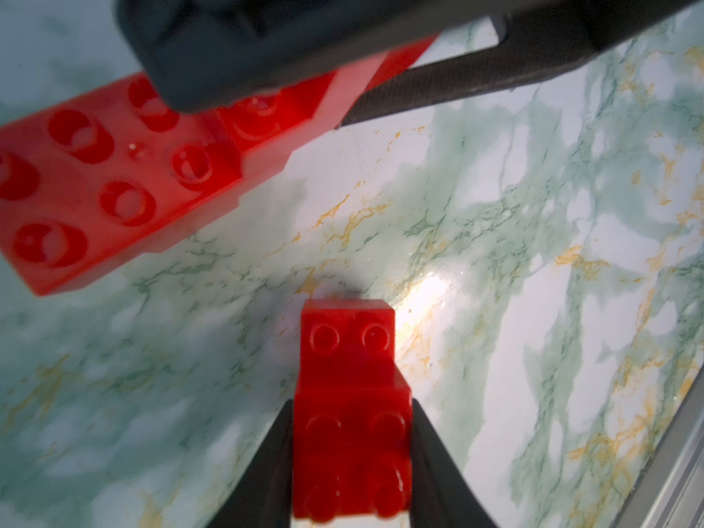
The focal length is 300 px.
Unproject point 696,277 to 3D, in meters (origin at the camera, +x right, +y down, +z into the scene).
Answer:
(0.230, 0.009, 0.203)

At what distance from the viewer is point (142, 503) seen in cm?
10.5

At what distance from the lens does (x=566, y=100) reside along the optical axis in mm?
159

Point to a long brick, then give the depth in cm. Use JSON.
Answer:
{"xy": [91, 192], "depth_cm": 6.2}

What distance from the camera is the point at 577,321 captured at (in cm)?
16.8

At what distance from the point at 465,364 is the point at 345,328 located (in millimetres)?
84

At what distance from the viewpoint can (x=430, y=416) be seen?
14.0 centimetres

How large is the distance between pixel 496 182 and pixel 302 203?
9.7cm

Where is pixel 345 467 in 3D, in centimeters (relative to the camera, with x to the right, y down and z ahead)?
(-0.2, 5.0, 8.0)

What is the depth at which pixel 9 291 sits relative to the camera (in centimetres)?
9.0

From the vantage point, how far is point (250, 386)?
0.114 metres

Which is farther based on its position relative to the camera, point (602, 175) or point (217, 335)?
point (602, 175)

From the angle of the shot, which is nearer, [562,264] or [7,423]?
[7,423]

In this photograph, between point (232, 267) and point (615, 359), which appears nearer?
point (232, 267)

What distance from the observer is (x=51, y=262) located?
6.1cm

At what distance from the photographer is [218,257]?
108mm

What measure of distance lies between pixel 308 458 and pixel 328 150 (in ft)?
0.325

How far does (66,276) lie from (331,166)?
0.088 metres
